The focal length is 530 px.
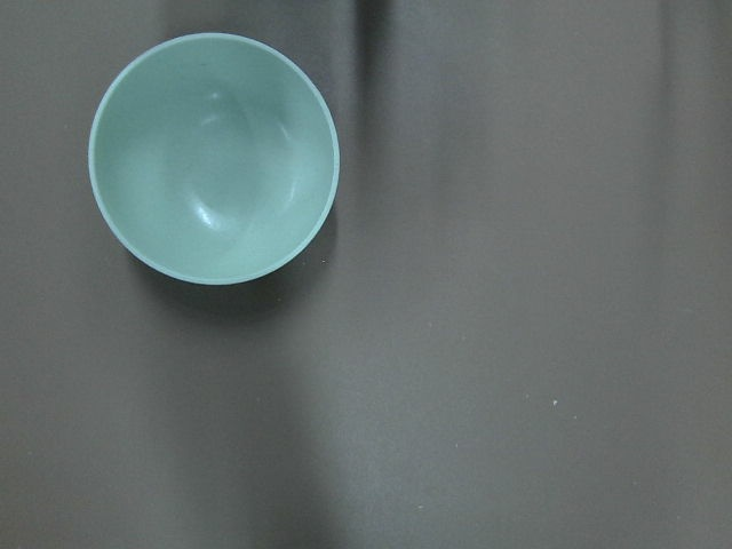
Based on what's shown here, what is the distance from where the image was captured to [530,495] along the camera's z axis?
1.181 ft

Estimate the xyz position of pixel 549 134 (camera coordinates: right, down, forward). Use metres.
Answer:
(0.120, -0.091, 0.349)

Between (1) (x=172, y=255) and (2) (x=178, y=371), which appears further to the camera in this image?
(2) (x=178, y=371)

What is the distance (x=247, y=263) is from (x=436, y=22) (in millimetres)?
197

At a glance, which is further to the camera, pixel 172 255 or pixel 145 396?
pixel 145 396

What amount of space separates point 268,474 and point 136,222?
0.599 ft

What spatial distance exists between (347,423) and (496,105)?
0.762 feet

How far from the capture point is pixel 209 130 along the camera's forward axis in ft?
1.11

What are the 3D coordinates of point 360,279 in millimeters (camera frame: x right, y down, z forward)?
(-4, 5, 349)

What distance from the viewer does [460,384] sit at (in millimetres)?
355

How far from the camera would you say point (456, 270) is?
351 mm

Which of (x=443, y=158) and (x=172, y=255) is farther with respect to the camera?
(x=443, y=158)

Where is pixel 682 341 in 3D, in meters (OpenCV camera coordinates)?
(0.214, 0.047, 0.358)

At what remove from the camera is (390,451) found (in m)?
0.35

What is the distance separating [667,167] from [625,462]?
202mm

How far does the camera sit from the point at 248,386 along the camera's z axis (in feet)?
1.15

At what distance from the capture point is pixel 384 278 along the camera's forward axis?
35.0 cm

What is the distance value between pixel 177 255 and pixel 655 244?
1.013 feet

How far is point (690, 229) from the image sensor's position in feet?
1.16

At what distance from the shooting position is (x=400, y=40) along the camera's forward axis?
0.34 m

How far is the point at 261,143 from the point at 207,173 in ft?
0.13
